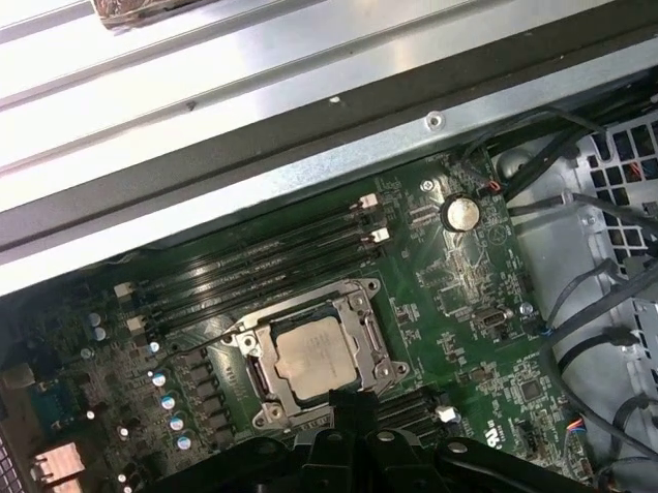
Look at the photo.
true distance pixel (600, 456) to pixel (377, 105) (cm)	30.8
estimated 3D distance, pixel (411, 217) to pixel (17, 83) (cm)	26.6
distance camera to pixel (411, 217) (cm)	25.6
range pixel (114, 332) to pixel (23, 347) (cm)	4.7
